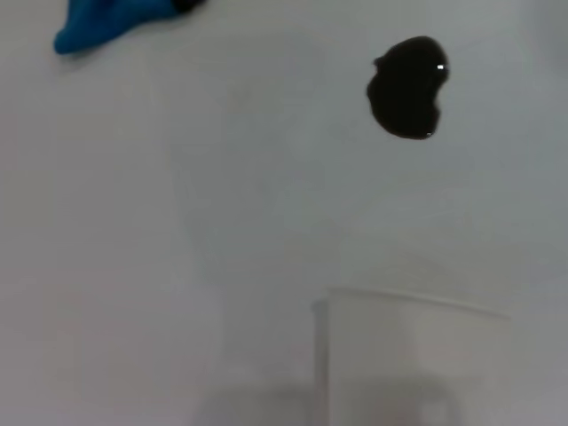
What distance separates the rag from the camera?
about 347 millimeters

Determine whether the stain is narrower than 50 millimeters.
yes

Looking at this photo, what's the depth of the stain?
about 283 millimeters

